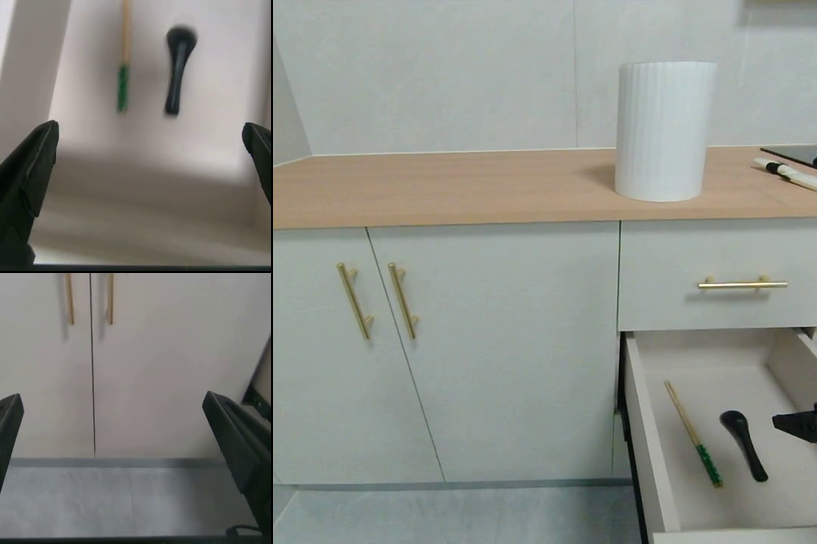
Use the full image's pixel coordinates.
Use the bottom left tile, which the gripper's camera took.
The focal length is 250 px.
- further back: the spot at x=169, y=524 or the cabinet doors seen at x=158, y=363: spot at x=169, y=524
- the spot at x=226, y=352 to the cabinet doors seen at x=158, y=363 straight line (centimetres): 16
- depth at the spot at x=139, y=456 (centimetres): 84
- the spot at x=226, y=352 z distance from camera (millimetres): 621
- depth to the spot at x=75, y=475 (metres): 0.89
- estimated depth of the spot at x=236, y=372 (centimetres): 66
